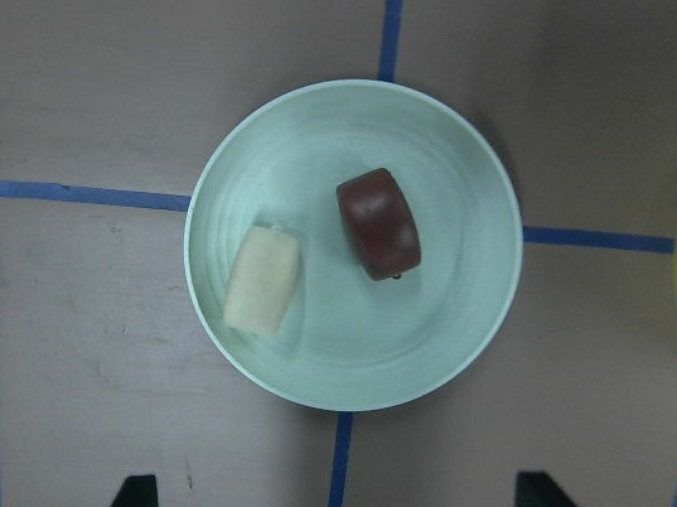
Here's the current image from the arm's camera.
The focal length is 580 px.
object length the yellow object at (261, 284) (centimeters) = 6.2
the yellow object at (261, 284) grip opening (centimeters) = 3.8
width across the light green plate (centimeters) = 19.8
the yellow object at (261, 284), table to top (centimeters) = 4.0
